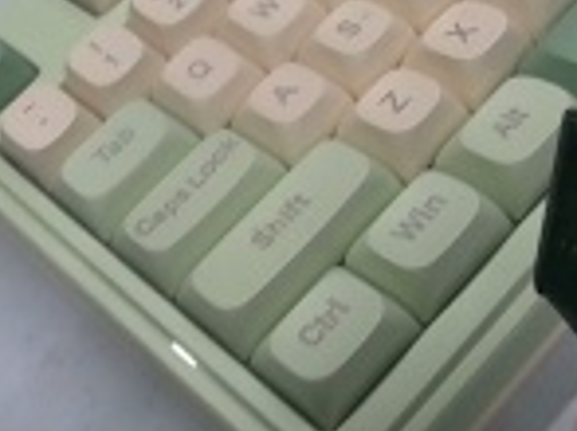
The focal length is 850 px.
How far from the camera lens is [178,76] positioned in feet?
0.55

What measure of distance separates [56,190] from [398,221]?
0.07m

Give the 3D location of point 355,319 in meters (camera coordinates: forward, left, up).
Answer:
(0.133, -0.010, -0.016)

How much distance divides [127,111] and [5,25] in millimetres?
52

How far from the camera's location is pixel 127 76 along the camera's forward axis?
0.17 m

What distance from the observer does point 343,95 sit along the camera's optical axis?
0.16 m

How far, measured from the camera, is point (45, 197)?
0.542ft

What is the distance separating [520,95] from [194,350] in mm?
70

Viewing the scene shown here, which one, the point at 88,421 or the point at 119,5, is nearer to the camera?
the point at 88,421

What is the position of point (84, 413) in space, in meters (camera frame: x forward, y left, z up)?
(0.168, 0.041, -0.040)

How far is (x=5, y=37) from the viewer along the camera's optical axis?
0.19 meters

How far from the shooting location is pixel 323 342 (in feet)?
0.43

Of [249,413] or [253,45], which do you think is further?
[253,45]

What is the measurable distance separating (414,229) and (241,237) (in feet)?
0.10

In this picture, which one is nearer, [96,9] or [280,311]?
[280,311]

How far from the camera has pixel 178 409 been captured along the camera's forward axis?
16.4 centimetres

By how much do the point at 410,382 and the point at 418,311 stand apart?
12 millimetres

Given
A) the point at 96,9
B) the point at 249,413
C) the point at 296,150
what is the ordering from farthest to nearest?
the point at 96,9, the point at 296,150, the point at 249,413

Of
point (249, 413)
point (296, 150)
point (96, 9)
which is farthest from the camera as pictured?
point (96, 9)

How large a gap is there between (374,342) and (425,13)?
6.9cm

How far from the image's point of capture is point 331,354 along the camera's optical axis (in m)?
0.13

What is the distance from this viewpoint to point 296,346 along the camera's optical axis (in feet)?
0.44

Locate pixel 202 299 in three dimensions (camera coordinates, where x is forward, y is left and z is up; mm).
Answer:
(141, 15, -14)
